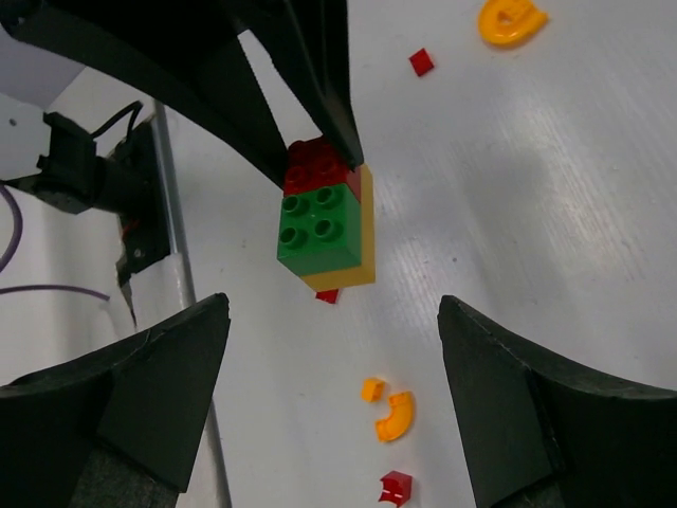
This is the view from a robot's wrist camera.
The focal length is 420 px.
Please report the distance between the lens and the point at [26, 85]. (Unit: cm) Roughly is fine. 68
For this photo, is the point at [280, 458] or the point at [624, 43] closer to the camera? point at [624, 43]
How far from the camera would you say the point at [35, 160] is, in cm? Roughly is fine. 38
